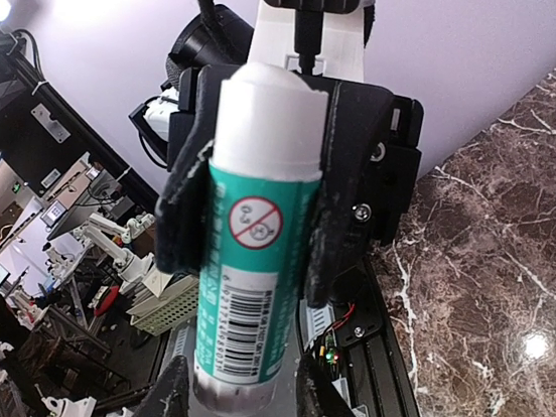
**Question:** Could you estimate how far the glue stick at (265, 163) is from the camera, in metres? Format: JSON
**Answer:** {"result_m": 0.061}

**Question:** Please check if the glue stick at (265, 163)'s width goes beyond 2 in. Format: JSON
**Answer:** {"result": false}

